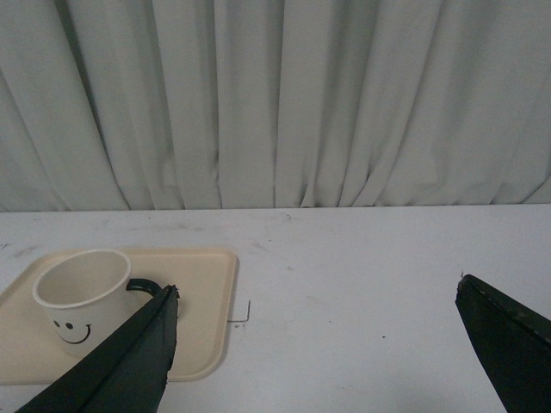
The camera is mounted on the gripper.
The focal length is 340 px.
**How long is a straight line from the fingertips to the mug?**
Looks like 314 mm.

